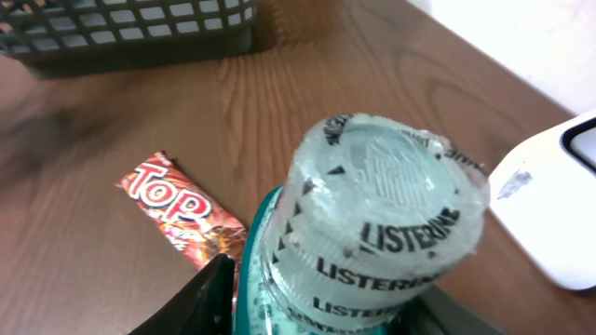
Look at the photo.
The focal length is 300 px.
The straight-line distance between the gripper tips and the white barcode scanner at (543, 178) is 18 centimeters.
